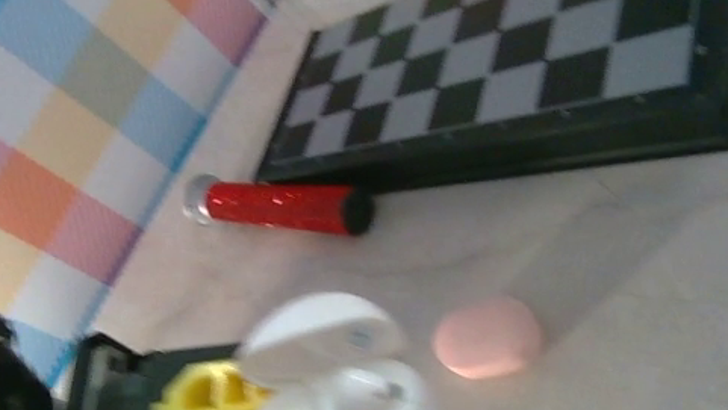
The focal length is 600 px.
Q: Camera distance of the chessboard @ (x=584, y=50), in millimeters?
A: ~360 mm
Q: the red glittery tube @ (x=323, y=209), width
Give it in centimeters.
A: ~3.4 cm
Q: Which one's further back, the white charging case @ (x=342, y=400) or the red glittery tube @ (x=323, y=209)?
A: the red glittery tube
